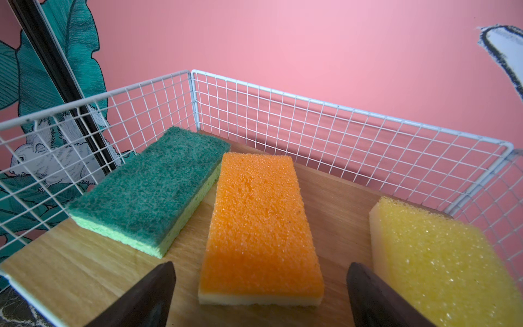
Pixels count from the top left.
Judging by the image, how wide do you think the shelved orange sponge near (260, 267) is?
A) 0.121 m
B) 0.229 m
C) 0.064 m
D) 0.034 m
C) 0.064 m
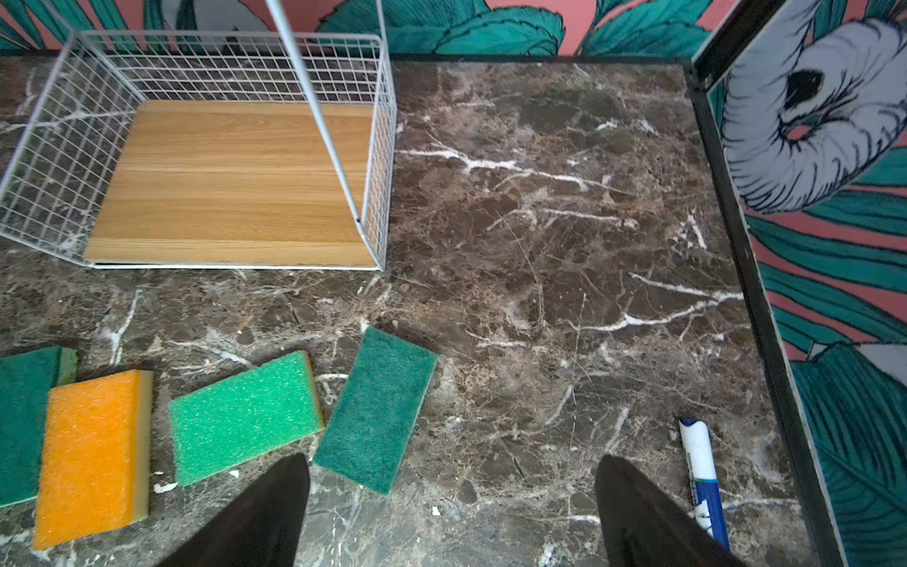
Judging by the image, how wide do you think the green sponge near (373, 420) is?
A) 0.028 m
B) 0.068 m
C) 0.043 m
B) 0.068 m
